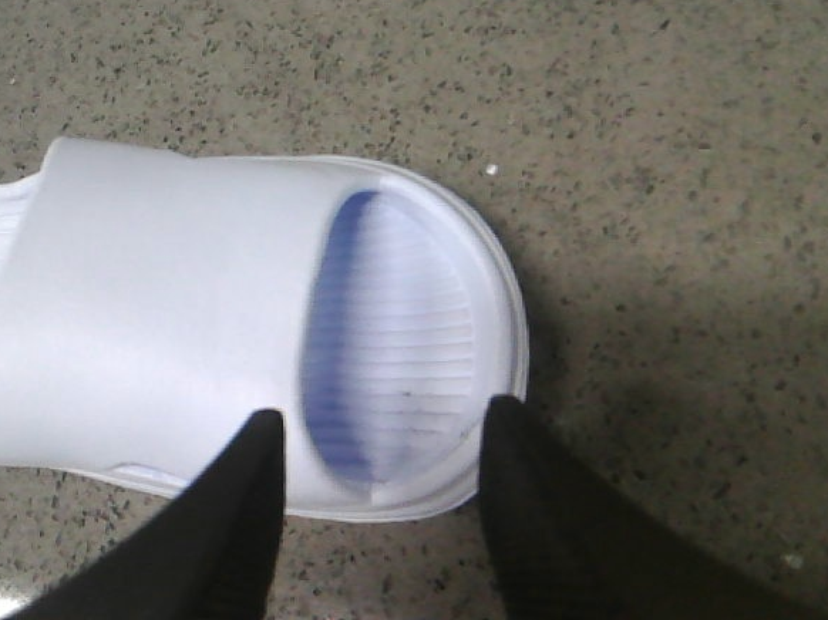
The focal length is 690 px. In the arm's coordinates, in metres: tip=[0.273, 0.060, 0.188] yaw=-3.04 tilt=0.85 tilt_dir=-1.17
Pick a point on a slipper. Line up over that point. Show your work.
Slipper: pixel (128, 299)
Going straight down, the gripper lands at: (451, 484)
Gap right in the picture ≈ -0.068 m
Gap up in the picture ≈ 0.044 m
Picture right, in the arm's axes = (cos(yaw), sin(yaw)) = (cos(-3.04), sin(-3.04)) = (-0.995, -0.101)
Picture up, in the arm's axes = (-sin(yaw), cos(yaw)) = (0.101, -0.995)
Move = gap right × picture right + gap up × picture up = -0.068 × (-0.995, -0.101) + 0.044 × (0.101, -0.995) = (0.072, -0.037) m
Target = tip + move = (0.273, 0.060) + (0.072, -0.037) = (0.345, 0.023) m
Length of the move = √(0.072² + (-0.037)²) = 0.081 m
Lined up already (within 0.02 m)? 0.081 ≥ 0.02, so no
